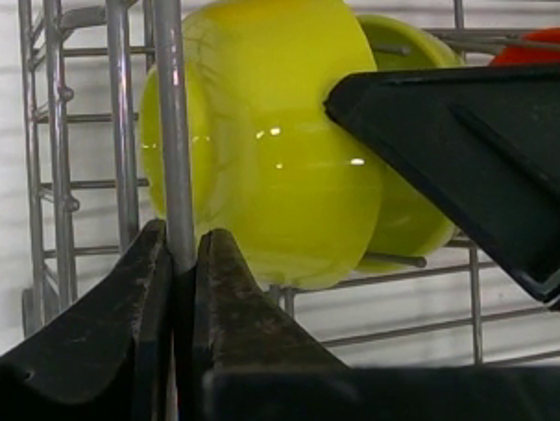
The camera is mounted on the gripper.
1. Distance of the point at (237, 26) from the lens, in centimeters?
Estimated at 22.5 cm.
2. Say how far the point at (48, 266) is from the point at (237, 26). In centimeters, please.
16.1 cm or so.
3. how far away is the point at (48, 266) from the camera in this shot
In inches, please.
Somewhere near 12.8 in.
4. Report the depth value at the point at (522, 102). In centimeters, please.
19.2 cm from the camera.
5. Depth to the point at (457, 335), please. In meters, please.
Approximately 0.417 m.
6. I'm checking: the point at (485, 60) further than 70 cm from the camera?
No
